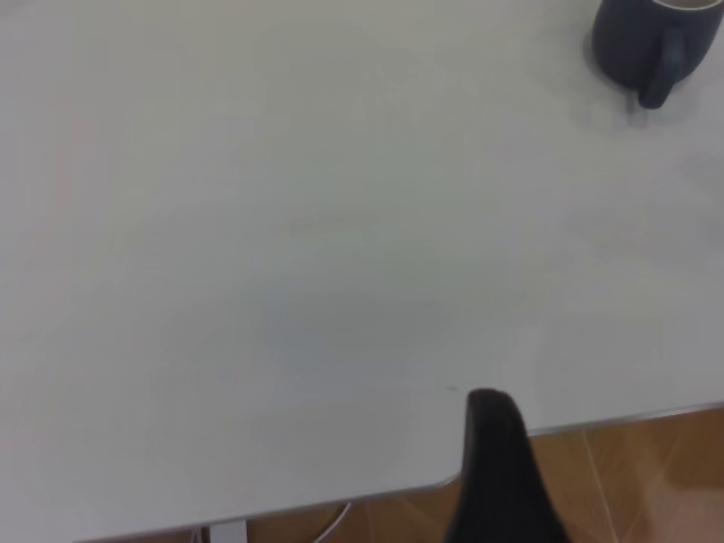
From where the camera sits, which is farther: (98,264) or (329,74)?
(329,74)

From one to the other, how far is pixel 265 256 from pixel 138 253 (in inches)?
3.62

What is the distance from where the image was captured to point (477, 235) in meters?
0.51

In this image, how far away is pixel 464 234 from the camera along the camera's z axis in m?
0.51

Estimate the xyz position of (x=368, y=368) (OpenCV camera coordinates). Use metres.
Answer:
(-0.001, 0.060, 0.467)

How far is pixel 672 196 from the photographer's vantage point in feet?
1.73

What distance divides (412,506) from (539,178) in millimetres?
783

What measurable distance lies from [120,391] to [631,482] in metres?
1.02

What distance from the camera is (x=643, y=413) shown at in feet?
1.48

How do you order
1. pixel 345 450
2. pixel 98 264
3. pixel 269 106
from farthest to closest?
pixel 269 106, pixel 98 264, pixel 345 450

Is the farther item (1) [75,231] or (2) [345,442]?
(1) [75,231]

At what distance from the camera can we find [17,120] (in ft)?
1.84

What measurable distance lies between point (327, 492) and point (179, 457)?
9.7 centimetres

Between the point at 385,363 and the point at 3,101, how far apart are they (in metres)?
0.38

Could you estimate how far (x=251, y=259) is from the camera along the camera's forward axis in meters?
0.51

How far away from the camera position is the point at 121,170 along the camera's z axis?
0.54m

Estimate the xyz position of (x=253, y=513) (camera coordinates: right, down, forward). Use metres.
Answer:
(-0.071, 0.144, 0.430)

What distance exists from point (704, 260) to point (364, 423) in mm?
271

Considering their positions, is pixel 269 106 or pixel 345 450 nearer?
pixel 345 450

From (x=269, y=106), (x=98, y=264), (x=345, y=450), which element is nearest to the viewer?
(x=345, y=450)

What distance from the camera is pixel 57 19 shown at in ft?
2.00

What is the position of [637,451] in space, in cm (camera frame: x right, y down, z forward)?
(47.6, 30.7, 124.4)

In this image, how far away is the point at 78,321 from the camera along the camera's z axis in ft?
1.59
